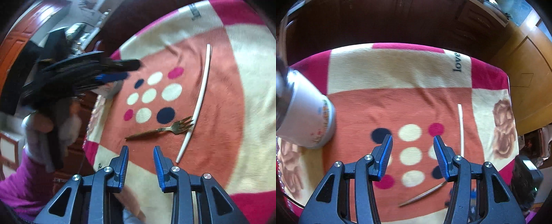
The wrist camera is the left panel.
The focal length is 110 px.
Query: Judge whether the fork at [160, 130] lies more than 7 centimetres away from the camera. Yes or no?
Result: Yes
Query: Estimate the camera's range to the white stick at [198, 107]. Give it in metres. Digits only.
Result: 0.122
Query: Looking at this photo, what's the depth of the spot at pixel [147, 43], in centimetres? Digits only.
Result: 23.4
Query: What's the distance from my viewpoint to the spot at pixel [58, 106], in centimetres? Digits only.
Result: 12.0
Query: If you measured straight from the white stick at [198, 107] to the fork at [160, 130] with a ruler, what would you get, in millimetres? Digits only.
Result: 67
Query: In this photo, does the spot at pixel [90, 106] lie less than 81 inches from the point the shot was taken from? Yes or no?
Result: Yes
